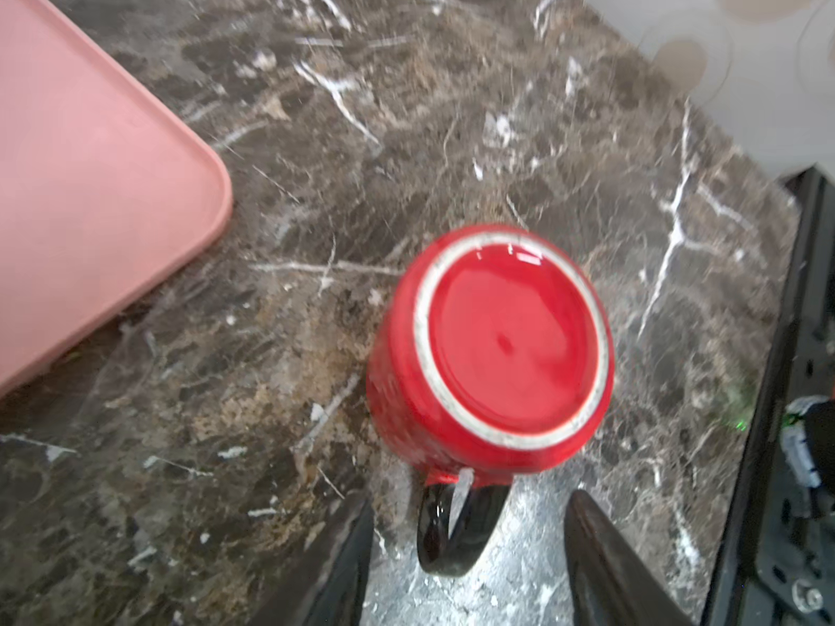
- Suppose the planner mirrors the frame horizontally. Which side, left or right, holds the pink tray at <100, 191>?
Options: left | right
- right
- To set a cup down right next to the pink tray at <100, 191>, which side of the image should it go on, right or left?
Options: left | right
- left
